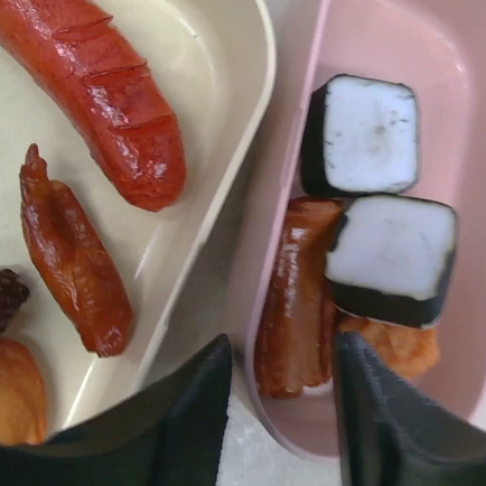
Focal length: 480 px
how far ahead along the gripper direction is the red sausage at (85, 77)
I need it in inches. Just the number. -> 1.8
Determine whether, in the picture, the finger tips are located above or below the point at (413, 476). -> above
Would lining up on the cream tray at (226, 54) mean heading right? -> no
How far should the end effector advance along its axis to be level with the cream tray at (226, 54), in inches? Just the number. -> 3.5
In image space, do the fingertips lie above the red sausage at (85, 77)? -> no
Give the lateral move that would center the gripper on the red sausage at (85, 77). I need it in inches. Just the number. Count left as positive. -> 2.2
